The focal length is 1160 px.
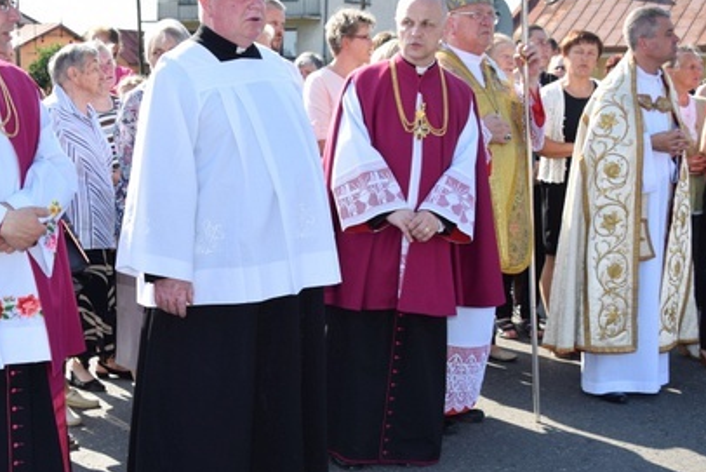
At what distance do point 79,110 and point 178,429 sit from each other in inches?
87.9

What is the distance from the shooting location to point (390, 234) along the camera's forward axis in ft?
17.6

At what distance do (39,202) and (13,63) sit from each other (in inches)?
36.3

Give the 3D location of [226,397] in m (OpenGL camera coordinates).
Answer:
(-0.48, -0.61, -4.35)

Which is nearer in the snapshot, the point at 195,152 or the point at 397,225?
the point at 195,152

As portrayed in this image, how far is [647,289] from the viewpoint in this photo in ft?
22.0

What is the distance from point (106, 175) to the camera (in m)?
6.06

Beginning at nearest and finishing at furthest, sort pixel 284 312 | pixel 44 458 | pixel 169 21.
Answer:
pixel 44 458, pixel 284 312, pixel 169 21

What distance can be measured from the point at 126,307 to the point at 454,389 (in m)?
1.78

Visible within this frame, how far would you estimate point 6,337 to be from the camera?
12.0 ft

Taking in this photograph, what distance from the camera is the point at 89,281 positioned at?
598cm

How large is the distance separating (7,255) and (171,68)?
1.01m

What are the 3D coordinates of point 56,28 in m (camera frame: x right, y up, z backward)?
(-18.97, 13.23, -74.32)

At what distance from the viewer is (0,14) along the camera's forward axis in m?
3.61

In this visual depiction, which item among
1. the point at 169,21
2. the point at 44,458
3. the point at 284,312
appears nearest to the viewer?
the point at 44,458

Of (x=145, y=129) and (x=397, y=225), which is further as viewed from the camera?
(x=397, y=225)

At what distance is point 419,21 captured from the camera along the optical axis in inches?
208

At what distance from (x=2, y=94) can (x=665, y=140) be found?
404cm

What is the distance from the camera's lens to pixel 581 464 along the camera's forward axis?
5357mm

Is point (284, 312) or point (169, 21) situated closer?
point (284, 312)

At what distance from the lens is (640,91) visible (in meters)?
6.67

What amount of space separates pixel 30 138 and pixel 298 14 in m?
61.2

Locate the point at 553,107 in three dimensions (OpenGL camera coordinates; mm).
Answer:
(1313, 840, -7794)
